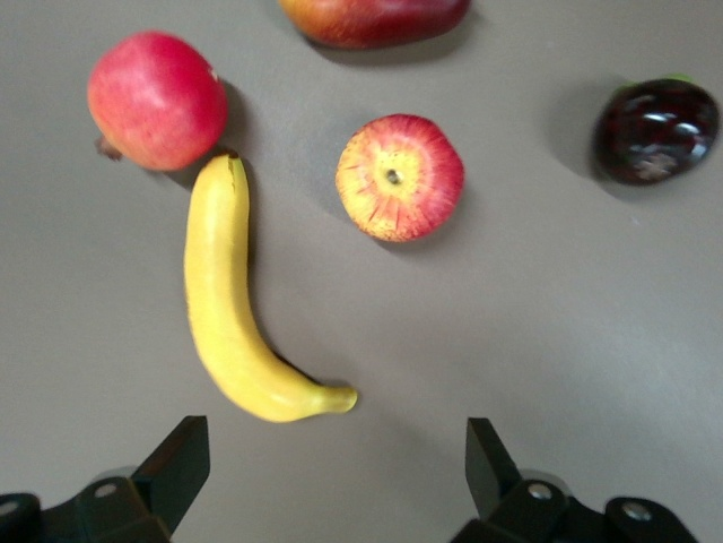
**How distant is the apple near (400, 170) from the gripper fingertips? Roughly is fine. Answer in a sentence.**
The apple near (400, 170) is located 0.14 meters from the end effector's fingertips.

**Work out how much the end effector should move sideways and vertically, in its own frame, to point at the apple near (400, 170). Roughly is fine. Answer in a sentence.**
The in-plane displacement from the gripper axis to the apple near (400, 170) amounts to 0.03 meters to the right and 0.11 meters up.

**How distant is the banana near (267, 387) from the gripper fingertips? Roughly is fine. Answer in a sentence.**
The banana near (267, 387) is located 0.14 meters from the end effector's fingertips.

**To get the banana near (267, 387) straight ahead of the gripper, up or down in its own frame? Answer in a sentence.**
In the tool frame, pointing straight at the banana near (267, 387) requires the gripper to move down.

